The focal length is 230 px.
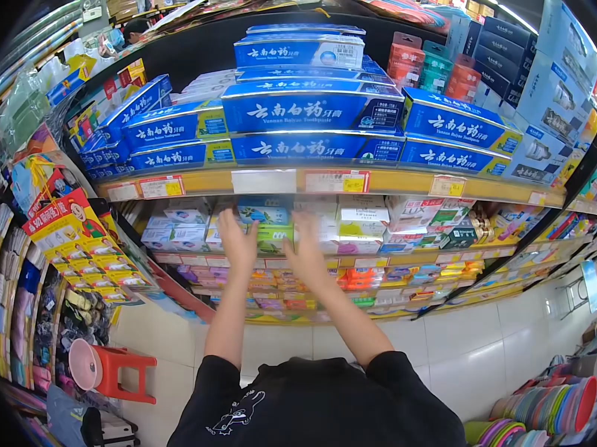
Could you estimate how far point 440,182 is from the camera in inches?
12.41

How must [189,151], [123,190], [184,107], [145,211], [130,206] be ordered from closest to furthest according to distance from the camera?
[184,107], [189,151], [123,190], [130,206], [145,211]

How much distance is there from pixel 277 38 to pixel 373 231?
40.5 cm

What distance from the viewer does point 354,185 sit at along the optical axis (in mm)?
328

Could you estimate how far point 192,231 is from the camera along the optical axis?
510 millimetres

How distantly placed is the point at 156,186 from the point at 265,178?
7.61 inches

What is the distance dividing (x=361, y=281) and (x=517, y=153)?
1.937 ft

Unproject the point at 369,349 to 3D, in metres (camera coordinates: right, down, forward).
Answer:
(0.131, 0.239, 0.372)

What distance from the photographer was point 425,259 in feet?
1.787

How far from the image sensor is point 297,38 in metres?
0.256

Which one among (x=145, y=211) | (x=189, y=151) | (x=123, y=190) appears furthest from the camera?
(x=145, y=211)

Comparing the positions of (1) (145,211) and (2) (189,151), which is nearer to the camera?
(2) (189,151)

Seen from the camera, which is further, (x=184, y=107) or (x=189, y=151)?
(x=189, y=151)

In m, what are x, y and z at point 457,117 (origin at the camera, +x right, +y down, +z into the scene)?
(0.214, -0.146, 0.232)

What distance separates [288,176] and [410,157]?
179 millimetres

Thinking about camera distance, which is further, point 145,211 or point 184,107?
point 145,211

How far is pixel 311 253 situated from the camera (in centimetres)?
41.7

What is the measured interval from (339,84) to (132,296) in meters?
0.704

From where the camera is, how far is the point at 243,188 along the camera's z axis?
337 millimetres

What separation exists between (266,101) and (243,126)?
4.6 centimetres

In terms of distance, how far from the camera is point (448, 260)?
1.762ft

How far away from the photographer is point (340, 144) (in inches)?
11.29

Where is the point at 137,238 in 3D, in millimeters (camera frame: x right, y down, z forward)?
(-425, 37, 493)
